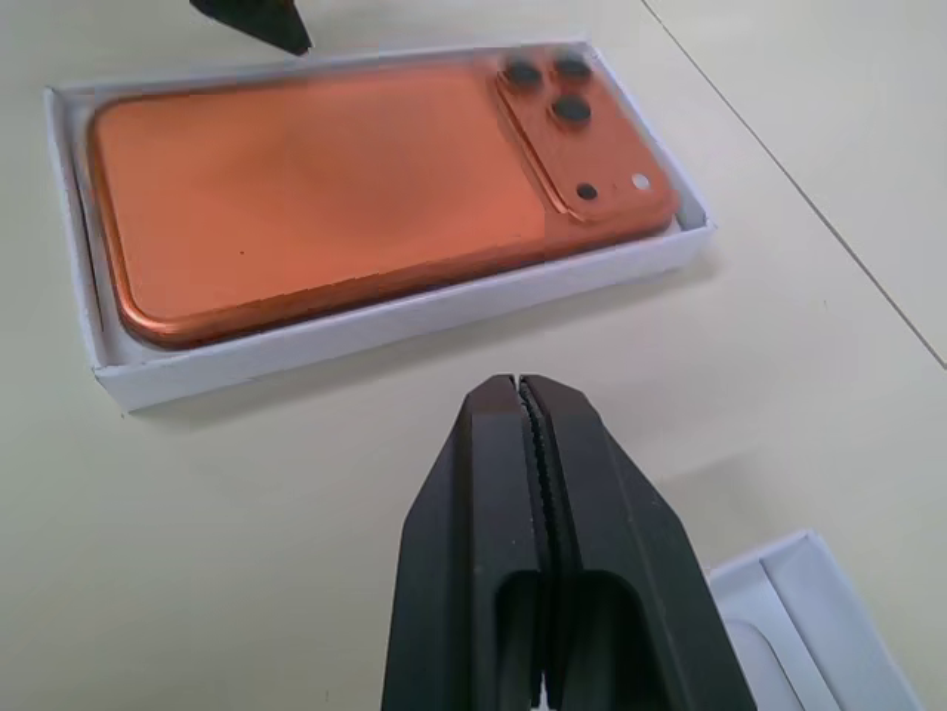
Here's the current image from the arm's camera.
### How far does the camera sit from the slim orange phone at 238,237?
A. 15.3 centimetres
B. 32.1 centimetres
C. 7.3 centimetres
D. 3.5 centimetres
A. 15.3 centimetres

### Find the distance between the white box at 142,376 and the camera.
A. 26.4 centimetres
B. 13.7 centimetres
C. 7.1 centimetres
B. 13.7 centimetres

